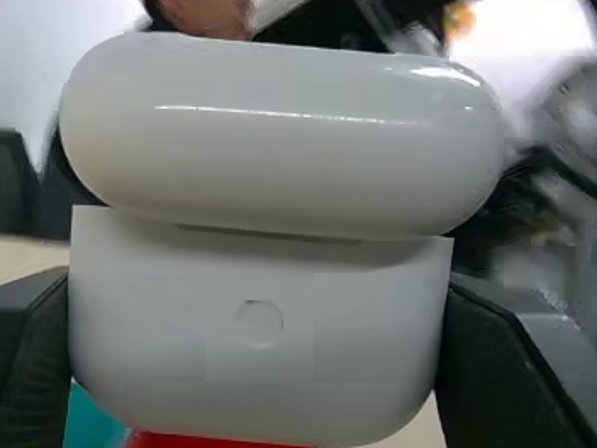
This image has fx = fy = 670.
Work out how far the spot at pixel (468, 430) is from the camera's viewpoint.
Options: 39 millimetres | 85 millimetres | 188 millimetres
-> 85 millimetres
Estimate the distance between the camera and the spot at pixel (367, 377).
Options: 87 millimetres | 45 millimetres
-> 87 millimetres
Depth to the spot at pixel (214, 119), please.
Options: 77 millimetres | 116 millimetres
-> 77 millimetres
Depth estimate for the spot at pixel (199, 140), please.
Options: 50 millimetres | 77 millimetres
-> 77 millimetres
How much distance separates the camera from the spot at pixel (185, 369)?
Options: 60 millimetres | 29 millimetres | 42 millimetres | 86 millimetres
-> 86 millimetres
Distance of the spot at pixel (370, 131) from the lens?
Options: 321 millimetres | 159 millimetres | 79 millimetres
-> 79 millimetres
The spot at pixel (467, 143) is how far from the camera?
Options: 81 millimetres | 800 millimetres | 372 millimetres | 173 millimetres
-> 81 millimetres
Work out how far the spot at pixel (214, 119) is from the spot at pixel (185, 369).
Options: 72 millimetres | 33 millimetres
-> 33 millimetres
